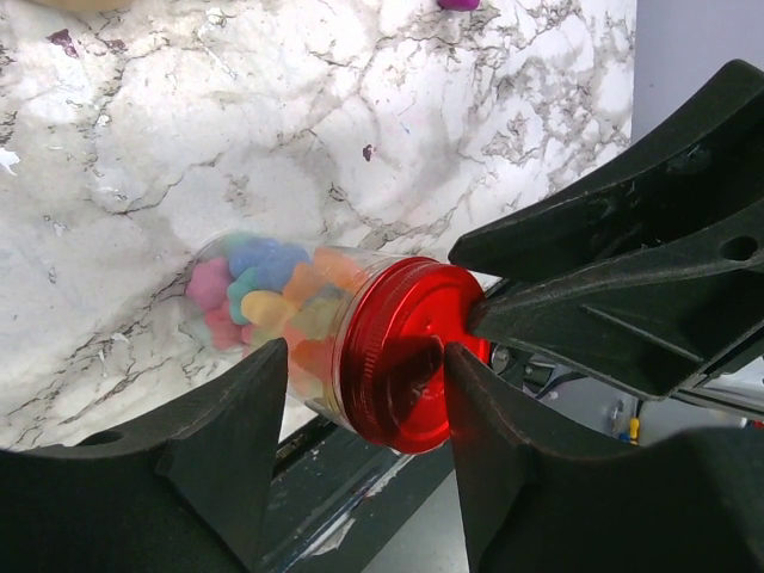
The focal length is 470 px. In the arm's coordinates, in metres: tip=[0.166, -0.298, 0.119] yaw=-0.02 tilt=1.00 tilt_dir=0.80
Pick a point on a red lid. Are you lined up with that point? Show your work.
Red lid: at (412, 310)
Where the gripper would land if lowered vertically: (364, 351)
Error right in the picture ~ 0.004 m
Error up in the picture ~ 0.015 m
Picture right, in the arm's axes = (cos(yaw), sin(yaw)) = (cos(-0.02), sin(-0.02)) = (1.000, -0.020)
Picture up, in the arm's axes = (-sin(yaw), cos(yaw)) = (0.020, 1.000)
Move = error right * picture right + error up * picture up = 0.004 * (1.000, -0.020) + 0.015 * (0.020, 1.000) = (0.004, 0.015) m
Goal = tip + move = (0.166, -0.298) + (0.004, 0.015) = (0.170, -0.283) m
Length of the move = sqrt(0.004**2 + 0.015**2) = 0.016 m
Lined up (within 0.02 m)? 0.016 < 0.02, so yes
